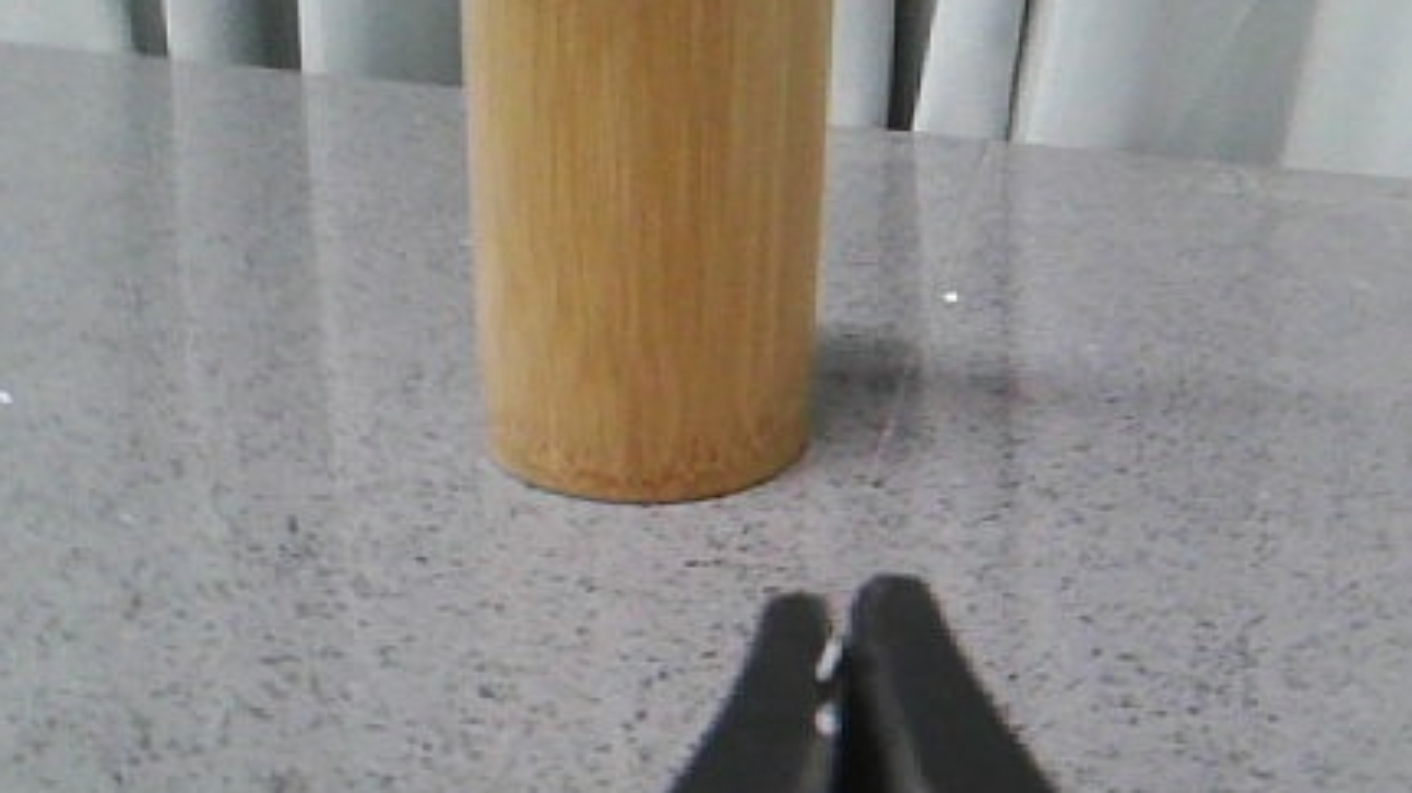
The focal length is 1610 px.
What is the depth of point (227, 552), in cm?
33.3
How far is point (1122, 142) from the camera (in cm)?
69.3
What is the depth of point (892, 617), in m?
0.107
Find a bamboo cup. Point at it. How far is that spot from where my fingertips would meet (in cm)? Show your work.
Where the fingertips would meet: pixel (882, 709), depth ≈ 11.7 cm
Bamboo cup: pixel (643, 18), depth ≈ 32.2 cm
Forward = object depth - fingertip depth = 32.2 - 11.7 = 20.5 cm
Right of the fingertips ≈ -4.2 cm
Down from the fingertips ≈ -8.1 cm
Total distance = √(forward² + right² + down²) = √(20.5² + (-4.2)² + (-8.1)²) = 22.4 cm
